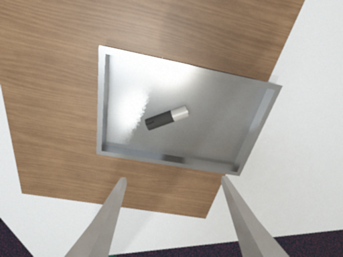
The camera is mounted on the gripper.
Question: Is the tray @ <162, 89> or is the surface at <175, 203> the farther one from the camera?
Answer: The surface at <175, 203>

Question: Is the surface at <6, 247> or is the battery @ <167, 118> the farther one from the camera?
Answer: The surface at <6, 247>

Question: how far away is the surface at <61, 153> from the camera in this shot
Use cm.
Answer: 23.0 centimeters

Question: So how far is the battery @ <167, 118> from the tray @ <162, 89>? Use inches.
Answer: 1.3 inches

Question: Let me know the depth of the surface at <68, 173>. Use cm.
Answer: 24.4 centimeters

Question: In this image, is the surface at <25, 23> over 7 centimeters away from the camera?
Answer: Yes

